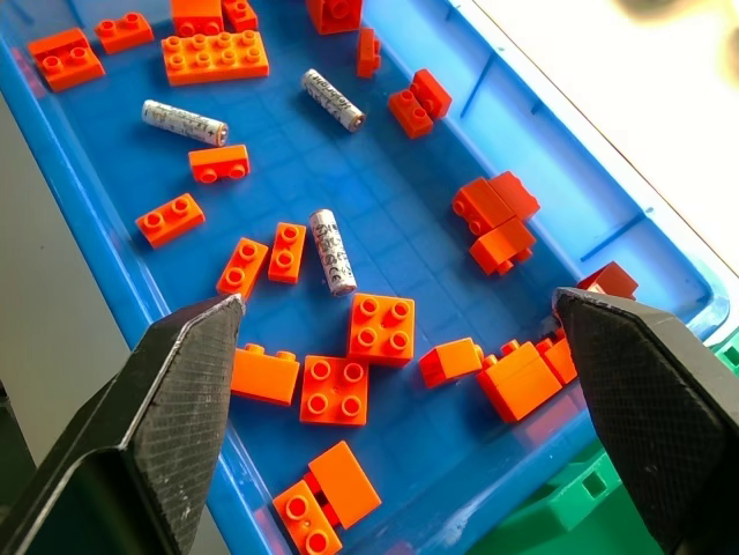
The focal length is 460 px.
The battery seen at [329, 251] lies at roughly 9.2in from the camera.
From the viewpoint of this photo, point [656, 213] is 8.1in away.
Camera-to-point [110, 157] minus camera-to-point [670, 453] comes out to 7.0in.
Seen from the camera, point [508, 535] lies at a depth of 6.3in.
